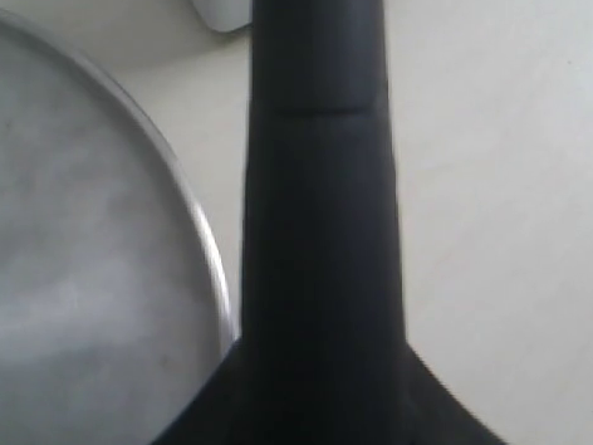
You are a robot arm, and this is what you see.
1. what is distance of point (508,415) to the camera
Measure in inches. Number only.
6.9
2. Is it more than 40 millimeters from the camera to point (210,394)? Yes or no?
yes
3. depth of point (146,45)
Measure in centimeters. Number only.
21.2
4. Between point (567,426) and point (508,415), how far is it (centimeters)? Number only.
1.7
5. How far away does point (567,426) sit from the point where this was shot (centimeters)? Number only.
17.5
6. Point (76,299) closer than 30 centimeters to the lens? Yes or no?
yes
